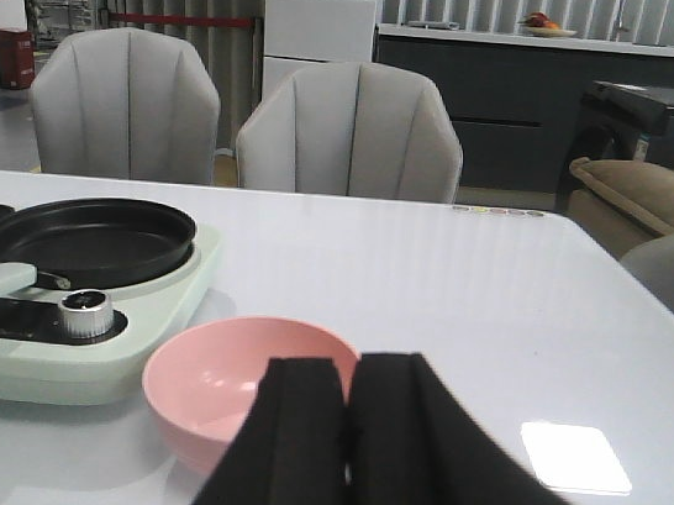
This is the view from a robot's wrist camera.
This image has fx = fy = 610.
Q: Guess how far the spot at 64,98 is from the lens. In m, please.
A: About 1.613 m
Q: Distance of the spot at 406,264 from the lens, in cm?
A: About 69.4 cm
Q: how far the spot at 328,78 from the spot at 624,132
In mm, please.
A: About 1006 mm
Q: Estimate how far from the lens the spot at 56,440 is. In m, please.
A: About 0.385 m
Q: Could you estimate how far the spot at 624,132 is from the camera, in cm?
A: About 183.1 cm
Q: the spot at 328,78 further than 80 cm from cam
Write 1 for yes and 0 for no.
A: 1
